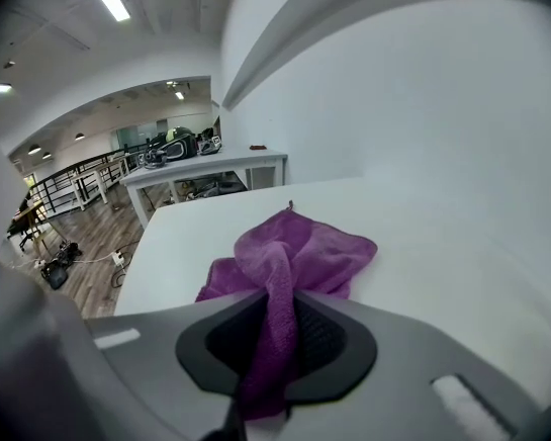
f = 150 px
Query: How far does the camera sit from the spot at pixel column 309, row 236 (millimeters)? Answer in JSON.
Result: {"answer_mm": 171}
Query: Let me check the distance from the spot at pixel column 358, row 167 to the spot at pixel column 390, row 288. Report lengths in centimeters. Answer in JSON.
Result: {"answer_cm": 45.2}
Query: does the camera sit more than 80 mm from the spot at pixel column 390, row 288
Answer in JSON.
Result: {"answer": true}
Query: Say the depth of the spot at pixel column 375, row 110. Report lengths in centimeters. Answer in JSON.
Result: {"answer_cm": 33.6}
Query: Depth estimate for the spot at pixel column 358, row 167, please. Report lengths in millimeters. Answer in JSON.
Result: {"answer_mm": 459}
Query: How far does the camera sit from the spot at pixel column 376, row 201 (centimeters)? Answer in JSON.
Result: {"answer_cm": 27.9}
